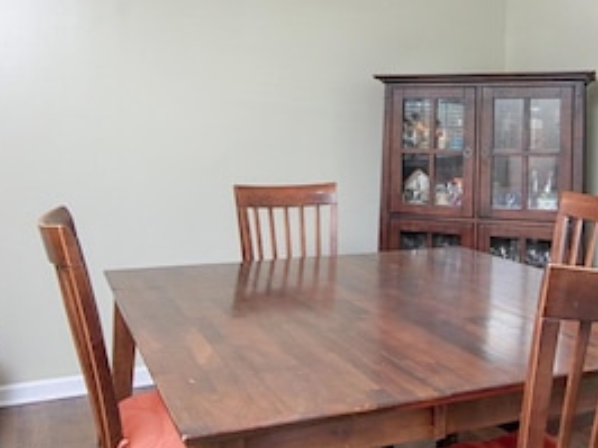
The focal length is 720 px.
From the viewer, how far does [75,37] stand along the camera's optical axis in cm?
323

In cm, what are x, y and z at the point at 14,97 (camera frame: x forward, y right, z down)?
(319, -122, -56)

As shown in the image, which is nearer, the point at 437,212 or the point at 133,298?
the point at 133,298

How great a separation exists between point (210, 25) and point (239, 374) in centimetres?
239

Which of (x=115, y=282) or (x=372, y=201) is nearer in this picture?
(x=115, y=282)

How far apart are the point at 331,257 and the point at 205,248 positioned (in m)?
1.11

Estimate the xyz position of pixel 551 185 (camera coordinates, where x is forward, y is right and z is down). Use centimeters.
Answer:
(330, 119, -18)

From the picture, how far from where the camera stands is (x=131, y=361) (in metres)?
2.26

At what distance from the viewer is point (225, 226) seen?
140 inches

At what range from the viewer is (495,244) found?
347 centimetres

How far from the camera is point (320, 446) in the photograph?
125 centimetres

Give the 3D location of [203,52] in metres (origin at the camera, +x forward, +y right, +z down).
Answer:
(3.43, -0.45, -0.83)

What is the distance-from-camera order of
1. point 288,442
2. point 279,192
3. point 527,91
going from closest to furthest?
point 288,442, point 279,192, point 527,91

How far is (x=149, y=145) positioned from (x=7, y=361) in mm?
1101

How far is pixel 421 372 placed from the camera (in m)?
1.40

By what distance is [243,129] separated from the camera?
11.6ft

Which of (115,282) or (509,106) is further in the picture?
(509,106)

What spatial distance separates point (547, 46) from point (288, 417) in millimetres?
3137

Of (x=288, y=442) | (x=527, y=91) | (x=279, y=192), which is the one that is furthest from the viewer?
(x=527, y=91)

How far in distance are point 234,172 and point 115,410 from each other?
203 centimetres

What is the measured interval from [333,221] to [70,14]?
154 cm

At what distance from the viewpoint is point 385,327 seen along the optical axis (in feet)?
5.59

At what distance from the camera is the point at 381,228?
366 centimetres
